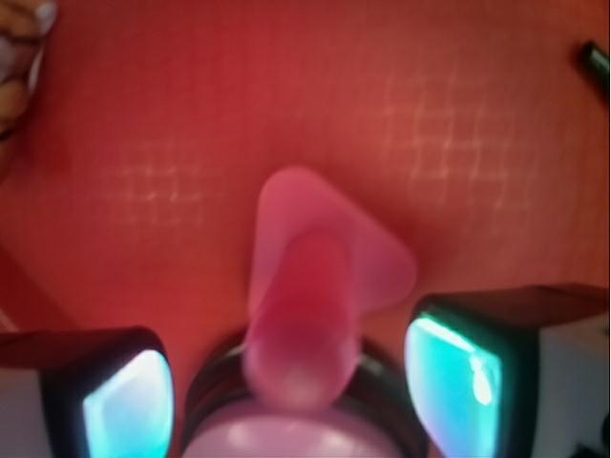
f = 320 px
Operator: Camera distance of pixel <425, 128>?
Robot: 3.2 in.
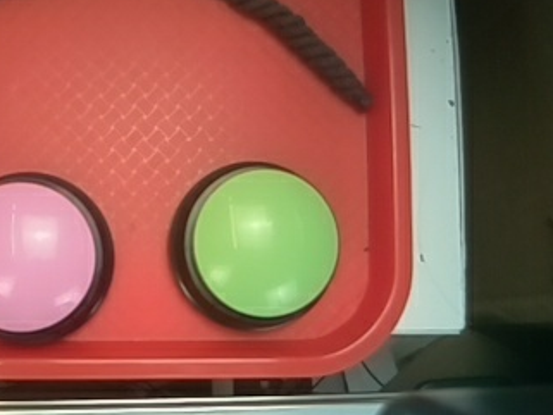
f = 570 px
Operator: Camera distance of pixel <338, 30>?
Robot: 12.9 in.
